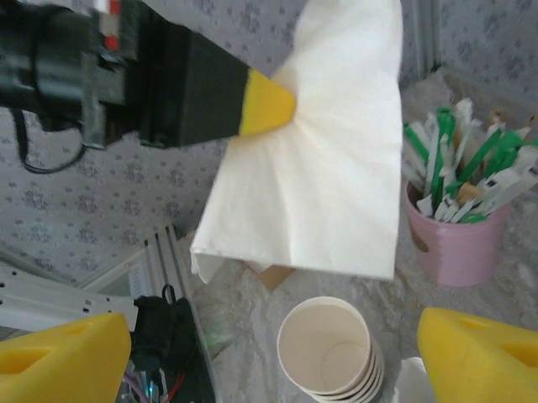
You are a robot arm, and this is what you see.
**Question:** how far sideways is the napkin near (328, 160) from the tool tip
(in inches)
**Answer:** Right: 1.2 in.

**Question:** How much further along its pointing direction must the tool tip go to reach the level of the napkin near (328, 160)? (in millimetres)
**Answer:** 100 mm.

